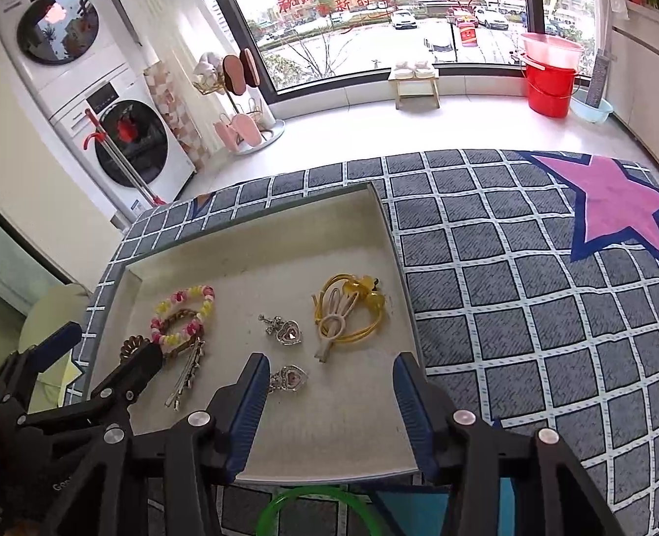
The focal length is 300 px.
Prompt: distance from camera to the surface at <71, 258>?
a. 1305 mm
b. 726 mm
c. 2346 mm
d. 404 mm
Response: b.

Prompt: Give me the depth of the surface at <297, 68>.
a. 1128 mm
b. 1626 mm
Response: b.

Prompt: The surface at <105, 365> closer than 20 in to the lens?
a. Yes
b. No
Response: a.

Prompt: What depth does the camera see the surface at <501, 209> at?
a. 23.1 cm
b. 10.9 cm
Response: a.

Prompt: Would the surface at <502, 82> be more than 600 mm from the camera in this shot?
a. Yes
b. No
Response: a.

